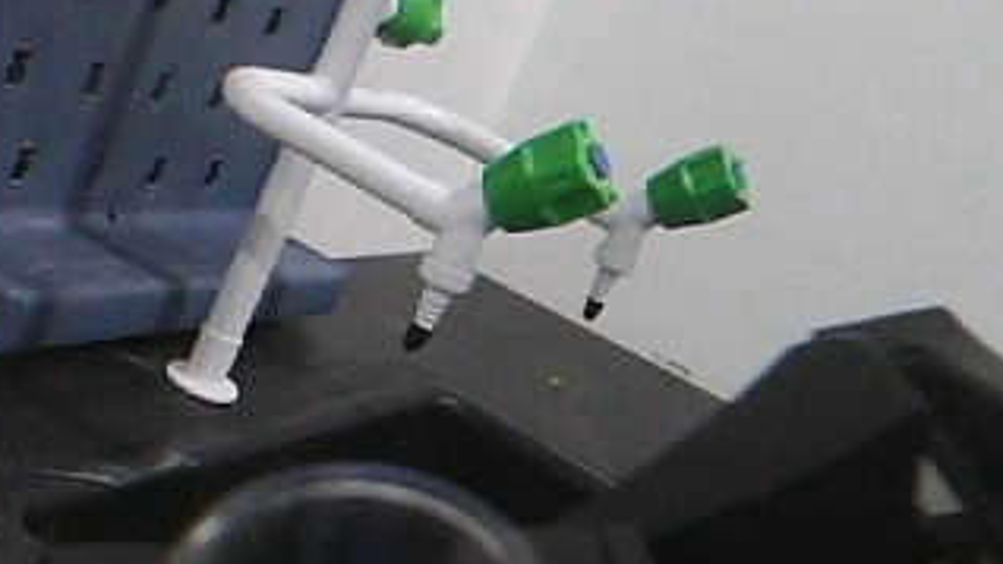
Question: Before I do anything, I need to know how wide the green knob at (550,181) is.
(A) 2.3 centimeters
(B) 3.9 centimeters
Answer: (B)

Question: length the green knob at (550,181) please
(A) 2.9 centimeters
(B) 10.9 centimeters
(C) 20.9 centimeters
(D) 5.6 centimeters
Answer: (D)

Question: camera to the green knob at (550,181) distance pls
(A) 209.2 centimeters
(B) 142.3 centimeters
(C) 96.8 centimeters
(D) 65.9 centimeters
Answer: (D)

